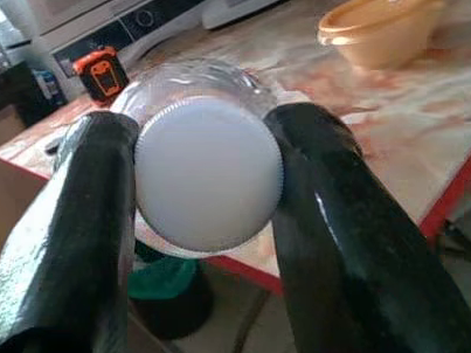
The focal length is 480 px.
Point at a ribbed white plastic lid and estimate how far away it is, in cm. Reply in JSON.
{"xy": [207, 154], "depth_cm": 8.8}
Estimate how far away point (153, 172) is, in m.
0.090
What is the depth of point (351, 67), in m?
0.581
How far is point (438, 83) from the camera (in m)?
0.458
